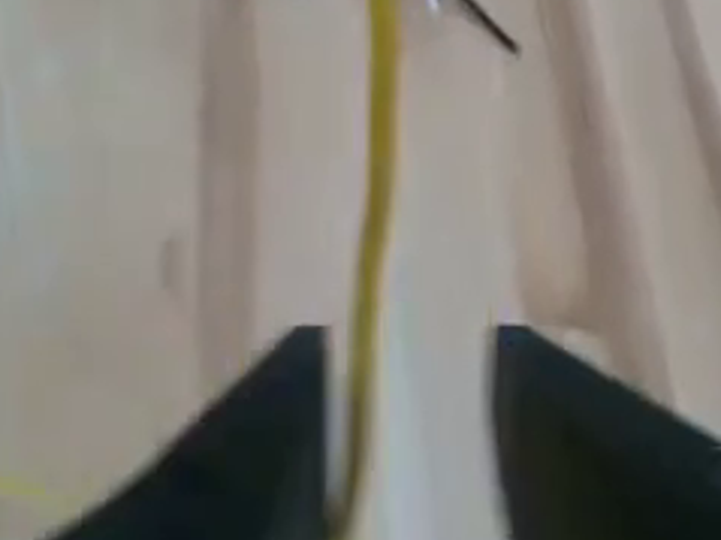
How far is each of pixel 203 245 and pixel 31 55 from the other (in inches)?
2.55

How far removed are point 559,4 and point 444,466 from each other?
16.2 cm

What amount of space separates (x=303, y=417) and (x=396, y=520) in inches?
5.93

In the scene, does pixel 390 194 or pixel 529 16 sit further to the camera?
pixel 529 16

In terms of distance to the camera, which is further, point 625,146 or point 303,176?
point 625,146

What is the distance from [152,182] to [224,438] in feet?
0.552

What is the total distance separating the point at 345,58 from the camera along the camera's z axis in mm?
273

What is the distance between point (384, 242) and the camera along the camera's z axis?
253 mm

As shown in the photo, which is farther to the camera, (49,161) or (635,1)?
(635,1)

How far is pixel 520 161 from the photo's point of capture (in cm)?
28.2

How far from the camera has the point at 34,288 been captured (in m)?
0.214

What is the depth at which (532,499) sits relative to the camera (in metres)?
0.091

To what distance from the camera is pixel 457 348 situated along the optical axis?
0.817ft

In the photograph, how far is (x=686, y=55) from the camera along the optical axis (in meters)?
0.329

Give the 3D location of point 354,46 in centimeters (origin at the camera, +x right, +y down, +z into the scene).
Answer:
(-0.2, -6.4, 27.7)

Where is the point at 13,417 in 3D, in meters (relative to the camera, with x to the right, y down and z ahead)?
(-0.072, 0.031, 0.202)

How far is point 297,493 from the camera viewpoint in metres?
0.072
